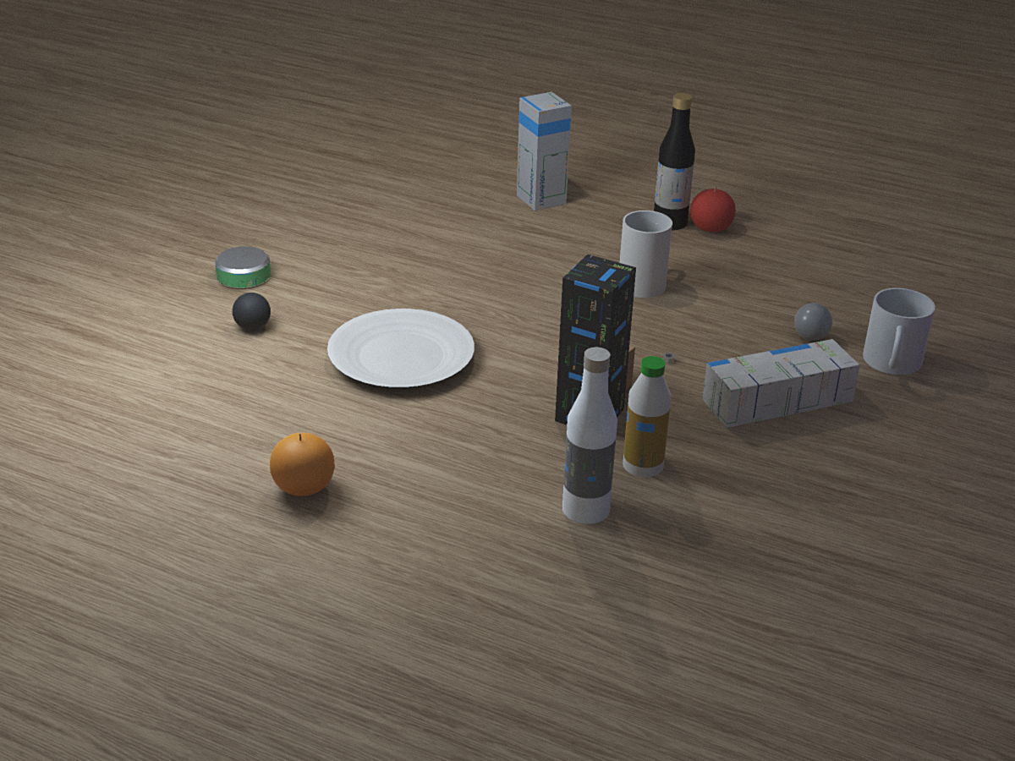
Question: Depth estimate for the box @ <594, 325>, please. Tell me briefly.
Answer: Close to 5.9 ft.

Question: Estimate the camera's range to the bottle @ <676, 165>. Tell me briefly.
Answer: Maybe 7.6 ft.

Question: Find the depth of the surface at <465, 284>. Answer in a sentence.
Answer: I'd say 7.2 ft.

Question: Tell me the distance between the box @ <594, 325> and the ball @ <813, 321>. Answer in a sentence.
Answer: It comes to 1.4 ft.

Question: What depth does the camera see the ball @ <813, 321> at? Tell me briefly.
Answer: Estimated at 6.7 ft.

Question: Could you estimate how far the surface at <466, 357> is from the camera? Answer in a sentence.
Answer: It's roughly 6.5 ft from the lens.

